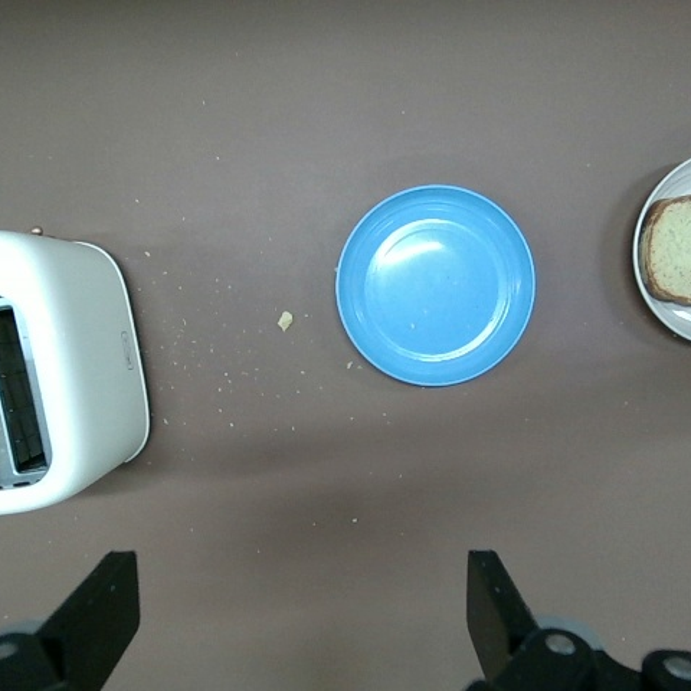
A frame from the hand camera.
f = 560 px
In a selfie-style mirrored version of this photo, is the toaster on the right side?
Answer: yes
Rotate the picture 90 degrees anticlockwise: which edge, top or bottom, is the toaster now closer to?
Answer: bottom
